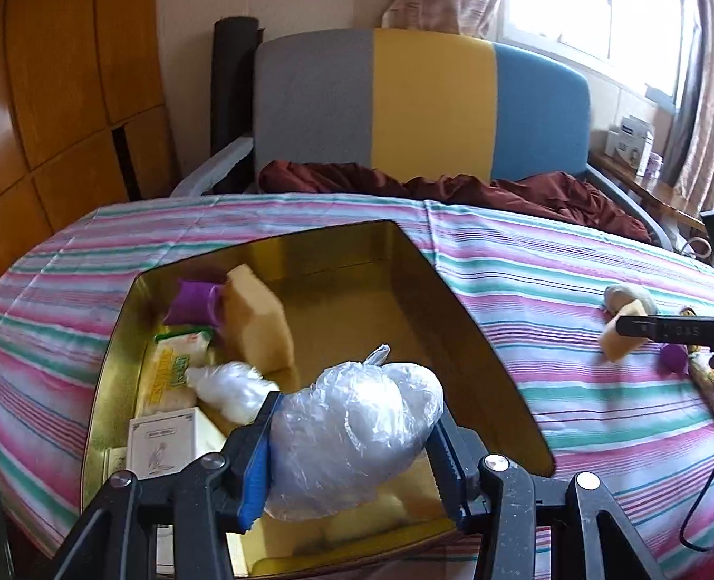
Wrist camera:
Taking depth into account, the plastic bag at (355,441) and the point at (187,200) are 57.8 cm apart.
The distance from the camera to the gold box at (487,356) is 20.1 cm.
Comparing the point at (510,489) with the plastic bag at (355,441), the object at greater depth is the plastic bag at (355,441).
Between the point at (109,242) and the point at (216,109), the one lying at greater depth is the point at (216,109).
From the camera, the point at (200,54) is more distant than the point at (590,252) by 53.0 cm.
